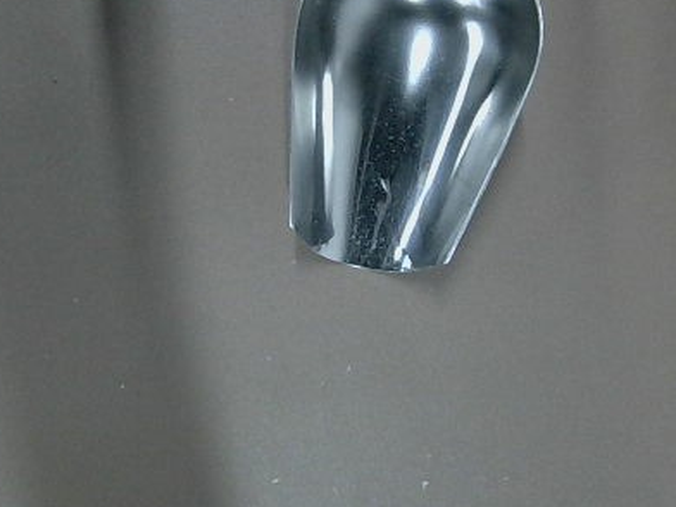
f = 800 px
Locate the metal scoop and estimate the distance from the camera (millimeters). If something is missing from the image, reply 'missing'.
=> (409, 137), 331 mm
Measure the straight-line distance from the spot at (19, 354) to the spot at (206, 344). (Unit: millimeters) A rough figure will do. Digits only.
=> 83
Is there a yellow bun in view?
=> No
